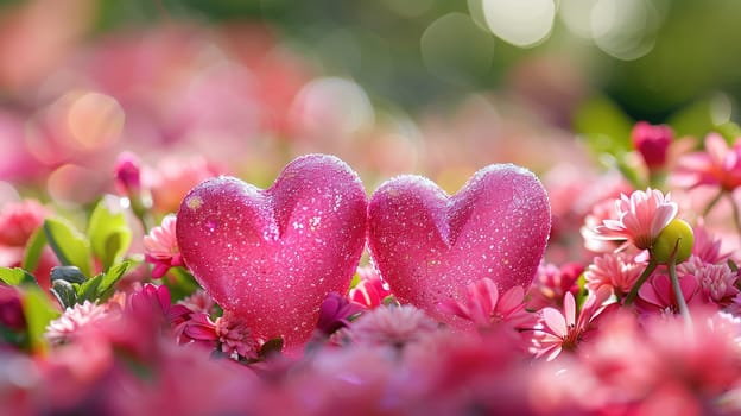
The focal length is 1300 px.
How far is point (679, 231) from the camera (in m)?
0.346
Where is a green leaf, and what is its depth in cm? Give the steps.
Pixel: (109, 231)
Opposite edges: (108, 196), (109, 266)
Span in pixels = sqrt((109 - 108)**2 + (266 - 196)**2) = 70 px
Physical span ~ 2.2 cm
Depth = focal length * physical span / span in pixels = 1300 * 2.2 / 70 = 40.9 cm
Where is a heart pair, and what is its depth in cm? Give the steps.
Pixel: (337, 226)
Opposite edges: (181, 251), (548, 226)
Span in pixels = sqrt((548 - 181)**2 + (251 - 226)**2) = 368 px
Physical span ~ 9.8 cm
Depth = focal length * physical span / span in pixels = 1300 * 9.8 / 368 = 34.6 cm
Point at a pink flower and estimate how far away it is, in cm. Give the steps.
Pixel: (491, 306)
Opposite edges: (442, 302), (534, 316)
Span in pixels = sqrt((534 - 442)**2 + (316 - 302)**2) = 93 px
Physical span ~ 2.3 cm
Depth = focal length * physical span / span in pixels = 1300 * 2.3 / 93 = 32.2 cm
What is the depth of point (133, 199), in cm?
41.2
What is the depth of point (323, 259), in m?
0.347
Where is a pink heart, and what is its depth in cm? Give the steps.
Pixel: (276, 243)
Opposite edges: (195, 276), (366, 205)
Span in pixels = sqrt((366 - 195)**2 + (276 - 205)**2) = 185 px
Physical span ~ 4.9 cm
Depth = focal length * physical span / span in pixels = 1300 * 4.9 / 185 = 34.4 cm
